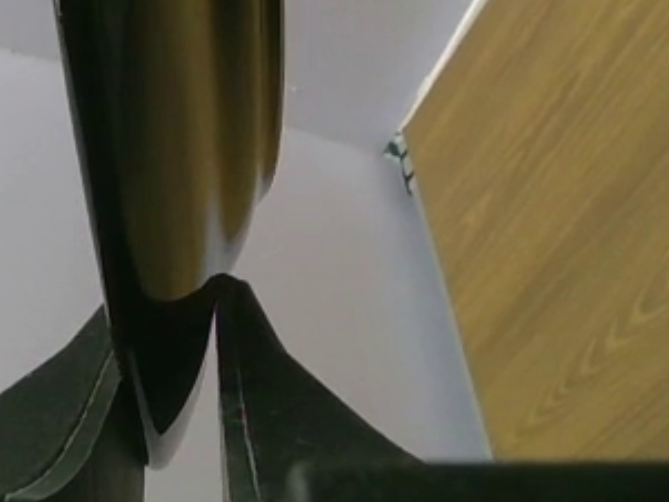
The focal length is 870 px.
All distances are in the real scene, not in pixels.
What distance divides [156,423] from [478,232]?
531mm

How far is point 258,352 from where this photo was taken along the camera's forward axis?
4.17 inches

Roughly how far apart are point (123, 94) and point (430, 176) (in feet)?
2.07

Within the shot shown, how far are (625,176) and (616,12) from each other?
11.0cm

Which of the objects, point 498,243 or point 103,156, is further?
point 498,243

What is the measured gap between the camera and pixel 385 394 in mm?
624

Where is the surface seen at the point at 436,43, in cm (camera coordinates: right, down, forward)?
(8.7, -18.0, 75.6)

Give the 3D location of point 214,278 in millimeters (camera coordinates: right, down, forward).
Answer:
(-17, 4, 122)

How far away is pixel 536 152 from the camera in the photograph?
1.918ft

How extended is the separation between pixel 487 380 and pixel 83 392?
50.7 centimetres

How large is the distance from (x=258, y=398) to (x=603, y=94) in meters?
0.49

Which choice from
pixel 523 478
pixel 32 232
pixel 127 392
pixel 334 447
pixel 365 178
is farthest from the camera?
pixel 365 178

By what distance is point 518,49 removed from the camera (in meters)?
0.63

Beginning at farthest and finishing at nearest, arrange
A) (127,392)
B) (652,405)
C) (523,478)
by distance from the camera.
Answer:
(652,405), (127,392), (523,478)

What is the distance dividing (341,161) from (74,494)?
738mm

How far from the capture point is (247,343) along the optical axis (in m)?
0.11

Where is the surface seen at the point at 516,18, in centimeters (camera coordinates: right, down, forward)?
(13.1, -17.0, 64.3)

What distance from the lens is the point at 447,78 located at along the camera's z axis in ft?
2.36

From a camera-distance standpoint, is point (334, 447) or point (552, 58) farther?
point (552, 58)

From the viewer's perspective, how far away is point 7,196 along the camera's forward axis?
59.0cm

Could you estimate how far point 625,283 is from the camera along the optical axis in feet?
1.60

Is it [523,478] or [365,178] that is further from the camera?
[365,178]

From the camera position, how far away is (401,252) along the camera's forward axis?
743mm
